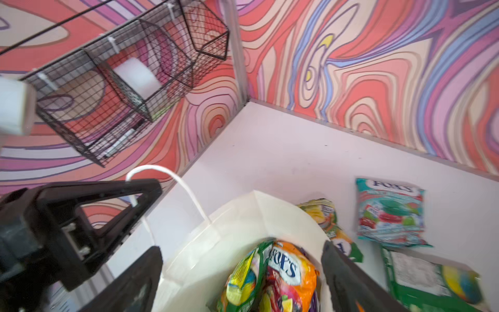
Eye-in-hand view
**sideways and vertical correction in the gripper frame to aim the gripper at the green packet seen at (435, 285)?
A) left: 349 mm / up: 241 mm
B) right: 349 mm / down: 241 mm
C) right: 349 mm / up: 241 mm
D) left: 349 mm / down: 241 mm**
B) right: 349 mm / down: 241 mm

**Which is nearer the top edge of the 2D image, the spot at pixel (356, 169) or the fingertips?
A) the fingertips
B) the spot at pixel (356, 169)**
B) the spot at pixel (356, 169)

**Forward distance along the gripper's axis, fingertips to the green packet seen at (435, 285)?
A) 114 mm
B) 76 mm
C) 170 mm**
A) 114 mm

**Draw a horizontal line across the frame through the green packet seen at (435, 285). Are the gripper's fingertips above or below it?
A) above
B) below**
A) above

